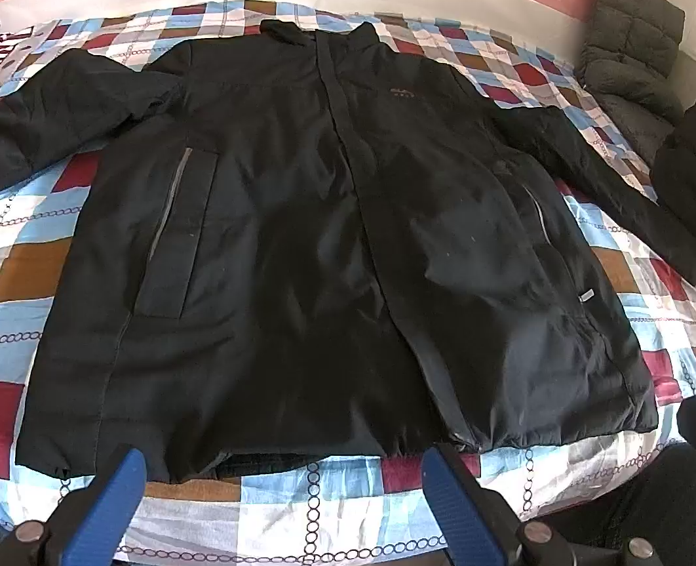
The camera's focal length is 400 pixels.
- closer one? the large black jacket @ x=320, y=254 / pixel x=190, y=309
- pixel x=190, y=309
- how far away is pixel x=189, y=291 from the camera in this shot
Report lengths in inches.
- 10.0 inches
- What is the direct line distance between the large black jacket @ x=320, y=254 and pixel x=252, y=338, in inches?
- 3.3 inches
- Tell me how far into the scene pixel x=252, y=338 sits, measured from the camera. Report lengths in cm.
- 24.7 centimeters
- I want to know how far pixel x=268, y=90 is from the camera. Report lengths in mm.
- 460 millimeters
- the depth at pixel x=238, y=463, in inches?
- 8.1 inches
